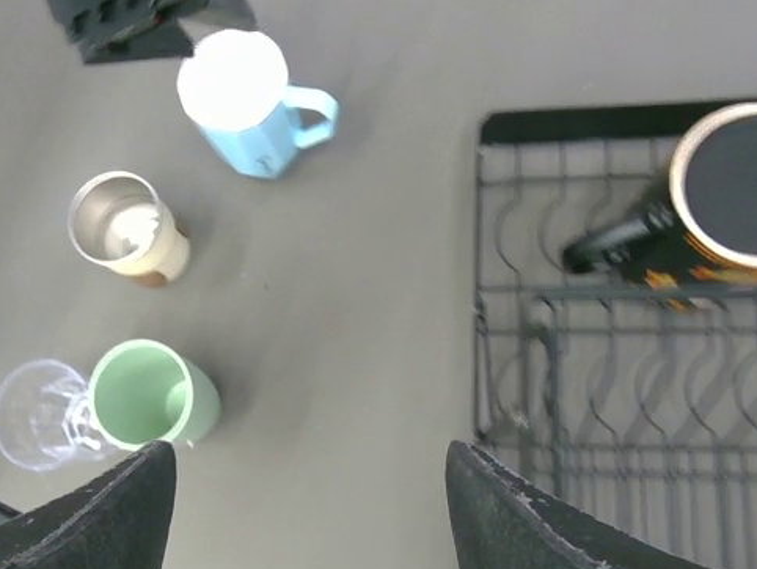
With x set to the light blue mug at column 239, row 96's center column, would img[:, :x] contain the dark mug at column 735, row 212's center? Answer: No.
If the picture were gradually cropped from its right side, which of the light blue mug at column 239, row 96 or the dark mug at column 735, row 212 would survive longer? Answer: The light blue mug.
A scan reads the image's pixels row by row starting from the top. Which does it reach first, the dark mug at column 735, row 212 or the light blue mug at column 239, row 96? Answer: The light blue mug.
